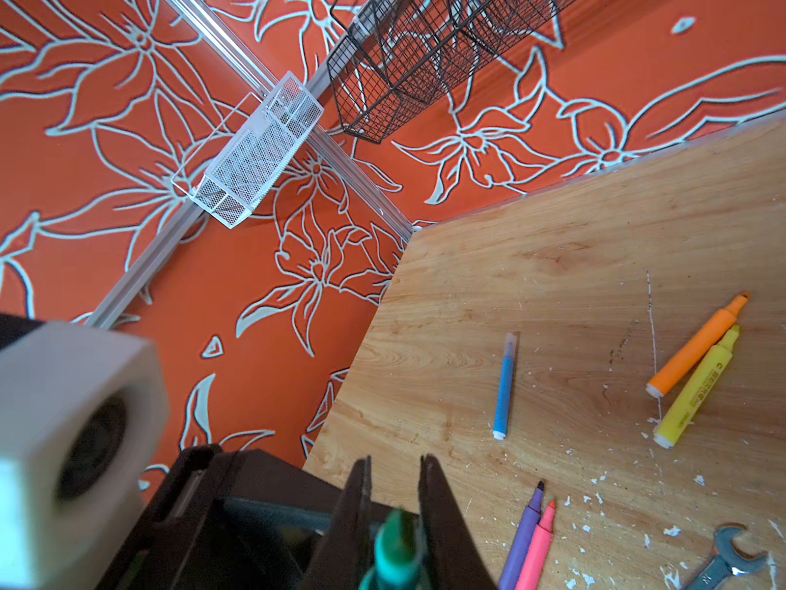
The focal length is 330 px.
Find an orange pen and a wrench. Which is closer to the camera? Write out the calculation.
Orange pen: at (723, 320), depth ≈ 30.4 cm
Wrench: at (729, 564), depth ≈ 23.3 cm
Depths: 23.3 < 30.4
Closer: wrench
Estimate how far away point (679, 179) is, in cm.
42.6
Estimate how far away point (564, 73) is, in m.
0.474
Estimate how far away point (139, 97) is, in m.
0.583
